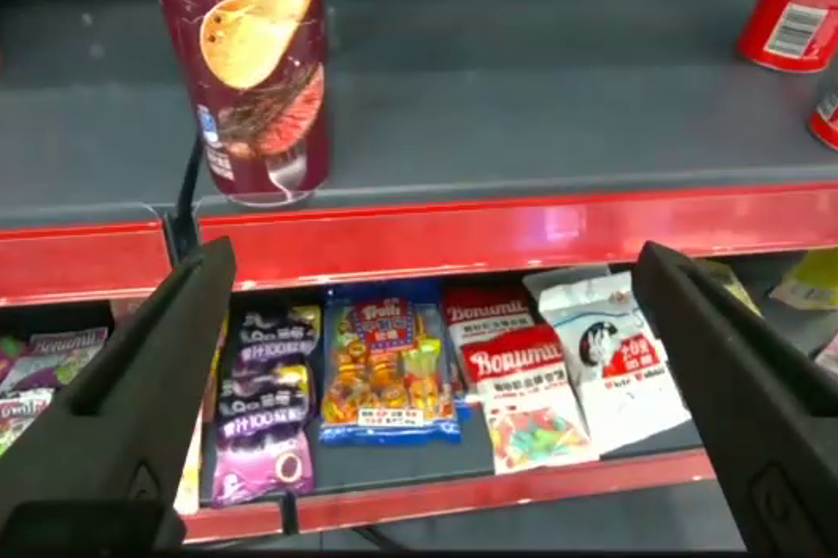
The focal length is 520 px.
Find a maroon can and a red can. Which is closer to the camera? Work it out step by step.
Maroon can: pixel (247, 31), depth ≈ 20.3 cm
Red can: pixel (805, 16), depth ≈ 36.8 cm
Comparison: 20.3 < 36.8
Closer: maroon can
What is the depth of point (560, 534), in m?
0.96
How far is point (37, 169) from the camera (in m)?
0.28
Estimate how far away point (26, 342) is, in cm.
68.7
